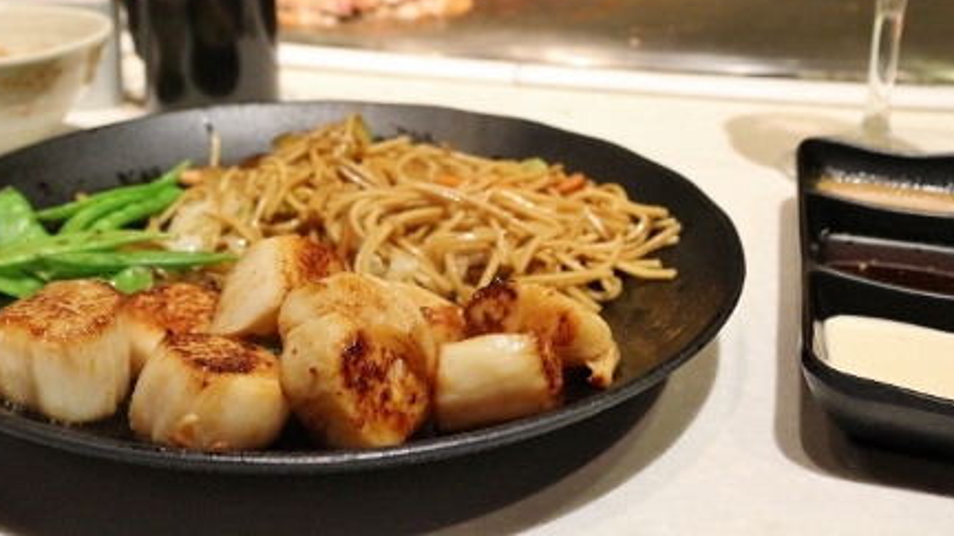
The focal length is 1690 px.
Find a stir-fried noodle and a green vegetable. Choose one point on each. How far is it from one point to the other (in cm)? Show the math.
Stir-fried noodle: pixel (431, 212), depth ≈ 57.5 cm
Green vegetable: pixel (73, 239), depth ≈ 55.2 cm
Difference in the image plane ≈ 11.8 cm
Depth difference = 57.5 - 55.2 = 2.3 cm
Distance = sqrt(difference in the image plane^2 + depth difference^2) = sqrt(11.8^2 + 2.3^2) = 12.0 cm
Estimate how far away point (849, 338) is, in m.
0.49
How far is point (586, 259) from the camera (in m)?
0.55
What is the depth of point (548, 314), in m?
0.47
